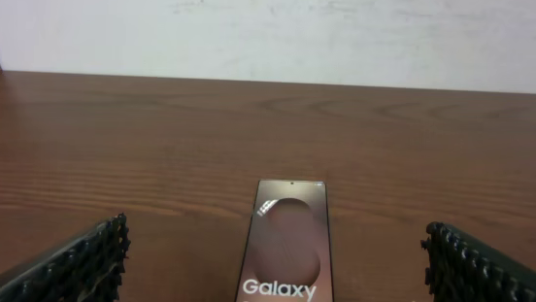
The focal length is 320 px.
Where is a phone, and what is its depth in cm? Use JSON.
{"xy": [286, 257], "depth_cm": 27.3}
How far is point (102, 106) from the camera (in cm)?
50.2
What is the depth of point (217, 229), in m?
0.303
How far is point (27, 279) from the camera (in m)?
0.063
